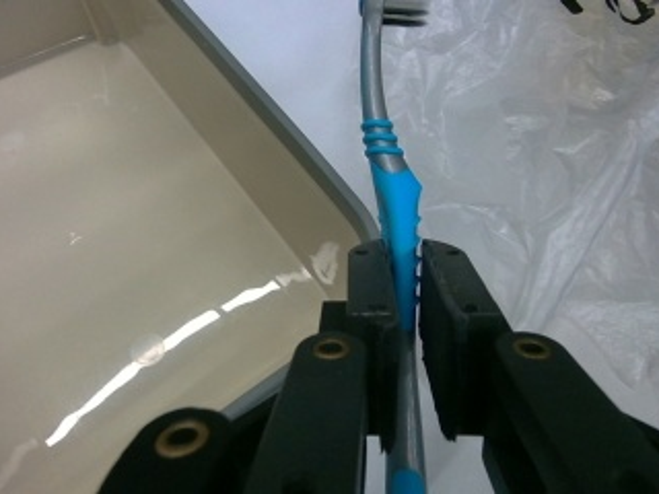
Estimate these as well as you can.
Which is closer to the camera if you compare the blue-and-grey toothbrush located at (396, 206) and the spot at pixel (540, 301)?
A. the spot at pixel (540, 301)
B. the blue-and-grey toothbrush located at (396, 206)
B
How far does the camera sit from the spot at pixel (544, 262)?
A. 260 mm
B. 513 mm
A
What is the depth value of the spot at pixel (524, 383)?
A. 59 mm
B. 92 mm
A
distance camera the spot at pixel (639, 66)
A. 321 mm
B. 177 mm
A
